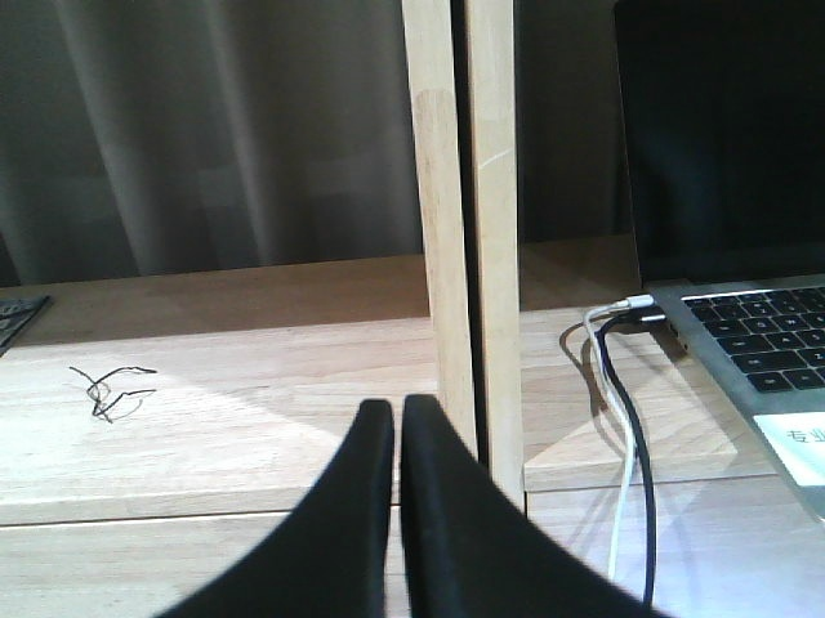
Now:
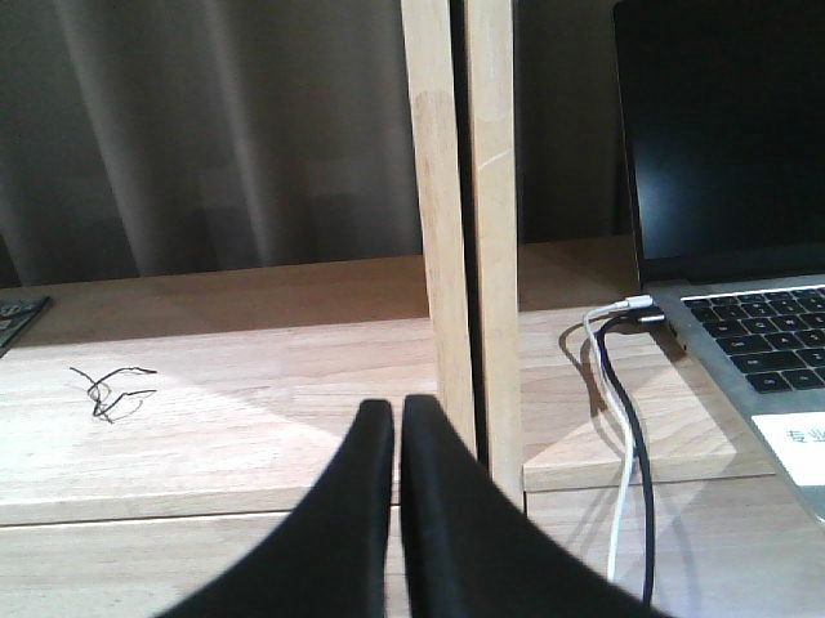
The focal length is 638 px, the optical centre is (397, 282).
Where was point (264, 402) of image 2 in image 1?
[264, 402]
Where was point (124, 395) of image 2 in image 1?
[123, 395]
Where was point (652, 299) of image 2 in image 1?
[653, 298]
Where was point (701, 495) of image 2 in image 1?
[702, 495]
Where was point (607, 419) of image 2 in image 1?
[608, 418]
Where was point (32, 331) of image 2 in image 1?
[32, 330]
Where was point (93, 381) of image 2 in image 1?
[92, 381]
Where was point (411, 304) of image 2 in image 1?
[412, 304]
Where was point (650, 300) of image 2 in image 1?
[650, 300]
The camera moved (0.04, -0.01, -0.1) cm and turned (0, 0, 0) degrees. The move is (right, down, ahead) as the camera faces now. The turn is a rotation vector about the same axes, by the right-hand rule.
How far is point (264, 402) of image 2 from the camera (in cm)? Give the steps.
In image 1: (264, 402)
Lens distortion: small
Corrected for the turn = (264, 402) rotated by (0, 0, 0) degrees = (264, 402)
Disparity in x = 264 − 264 = 0 px, too small to triangulate
Depth by eye ≈ 41.8 cm
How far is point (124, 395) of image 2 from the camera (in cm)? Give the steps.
In image 1: (123, 395)
Lens distortion: small
Corrected for the turn = (123, 395) rotated by (0, 0, 0) degrees = (123, 395)
Disparity in x = 123 − 124 = -1 px, too small to triangulate
Depth by eye ≈ 44.3 cm
